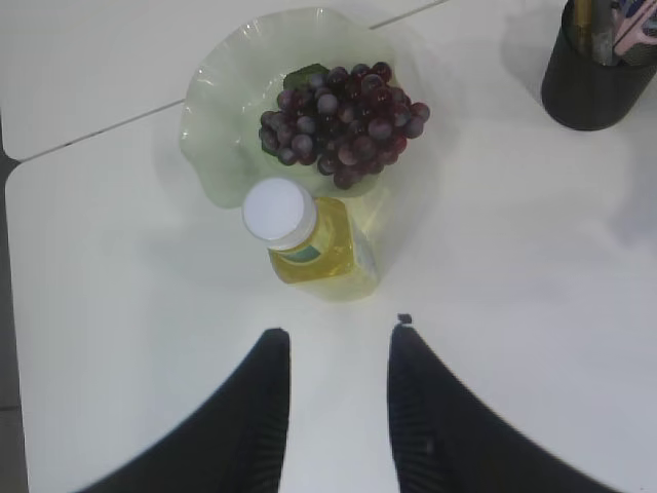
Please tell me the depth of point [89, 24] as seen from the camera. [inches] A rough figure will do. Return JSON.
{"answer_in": 25}

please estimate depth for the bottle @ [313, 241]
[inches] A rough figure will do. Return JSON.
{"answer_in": 12}

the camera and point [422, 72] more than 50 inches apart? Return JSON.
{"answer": false}

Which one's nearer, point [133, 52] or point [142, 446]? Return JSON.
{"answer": "point [142, 446]"}

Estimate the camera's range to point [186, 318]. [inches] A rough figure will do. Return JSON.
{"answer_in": 20}

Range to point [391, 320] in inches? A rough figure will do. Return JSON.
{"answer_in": 18}

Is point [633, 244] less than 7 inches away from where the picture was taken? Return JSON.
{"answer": false}

